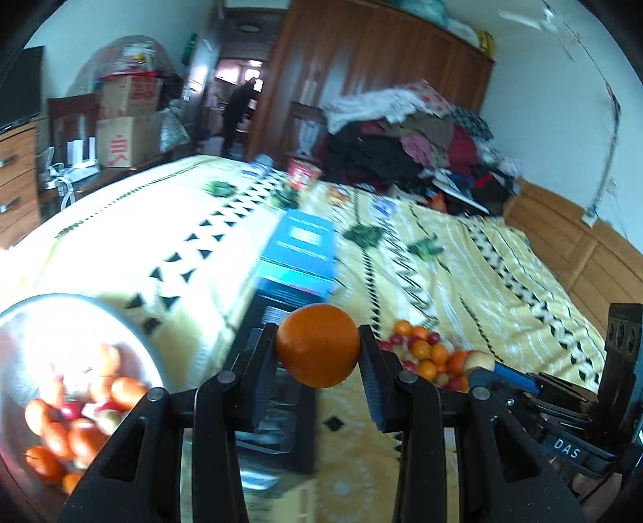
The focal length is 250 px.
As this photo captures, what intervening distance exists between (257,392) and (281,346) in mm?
26

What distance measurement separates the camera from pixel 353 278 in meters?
0.54

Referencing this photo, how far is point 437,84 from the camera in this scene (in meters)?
1.52

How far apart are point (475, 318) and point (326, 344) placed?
0.62 metres

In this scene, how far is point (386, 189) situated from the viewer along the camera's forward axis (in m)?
1.50

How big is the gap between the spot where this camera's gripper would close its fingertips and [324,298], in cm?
13.7

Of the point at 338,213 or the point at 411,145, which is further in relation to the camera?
the point at 411,145

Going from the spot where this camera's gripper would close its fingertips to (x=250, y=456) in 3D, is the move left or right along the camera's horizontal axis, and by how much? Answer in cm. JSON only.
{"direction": "left", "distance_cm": 3.8}

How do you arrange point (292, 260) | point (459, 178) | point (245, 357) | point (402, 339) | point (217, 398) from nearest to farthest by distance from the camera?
point (217, 398), point (245, 357), point (292, 260), point (402, 339), point (459, 178)

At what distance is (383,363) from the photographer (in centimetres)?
8.6

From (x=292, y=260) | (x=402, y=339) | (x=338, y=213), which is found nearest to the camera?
(x=292, y=260)

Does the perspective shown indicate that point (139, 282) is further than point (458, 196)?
No

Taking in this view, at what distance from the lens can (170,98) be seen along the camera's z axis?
1.38m

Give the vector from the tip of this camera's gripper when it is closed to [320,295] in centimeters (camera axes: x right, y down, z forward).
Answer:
(0.0, -0.5, 13.5)

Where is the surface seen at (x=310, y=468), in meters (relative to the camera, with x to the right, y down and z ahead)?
(-0.006, 0.114, 0.107)

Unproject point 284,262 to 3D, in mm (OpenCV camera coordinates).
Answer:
(-39, -6, 258)

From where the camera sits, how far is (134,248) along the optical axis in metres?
0.39

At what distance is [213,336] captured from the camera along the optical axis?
30.9cm

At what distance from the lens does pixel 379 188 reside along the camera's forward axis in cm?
151.4

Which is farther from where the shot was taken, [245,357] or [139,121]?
[139,121]

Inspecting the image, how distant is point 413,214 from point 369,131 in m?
0.65

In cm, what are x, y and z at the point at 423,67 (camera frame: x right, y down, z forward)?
(87.5, -170.5, 144.9)

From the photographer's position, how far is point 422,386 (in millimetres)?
71

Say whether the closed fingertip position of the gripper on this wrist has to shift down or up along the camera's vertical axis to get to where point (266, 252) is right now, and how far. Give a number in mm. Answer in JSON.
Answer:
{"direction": "up", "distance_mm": 51}

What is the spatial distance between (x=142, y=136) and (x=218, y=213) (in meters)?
1.23

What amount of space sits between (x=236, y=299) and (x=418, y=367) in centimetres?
33.1

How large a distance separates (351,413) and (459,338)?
1.015 feet
